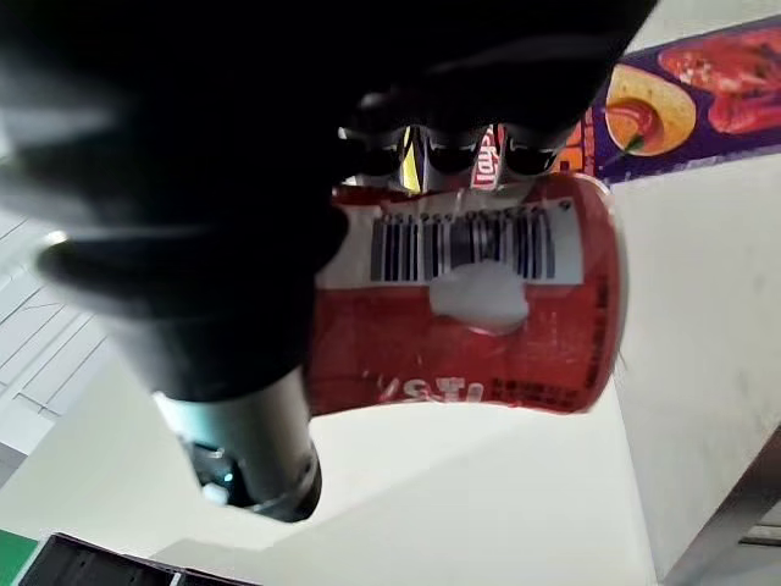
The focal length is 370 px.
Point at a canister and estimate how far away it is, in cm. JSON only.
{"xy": [476, 307], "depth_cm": 9.1}
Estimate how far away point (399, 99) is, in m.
0.073
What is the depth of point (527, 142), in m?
0.102
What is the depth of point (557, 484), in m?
0.532
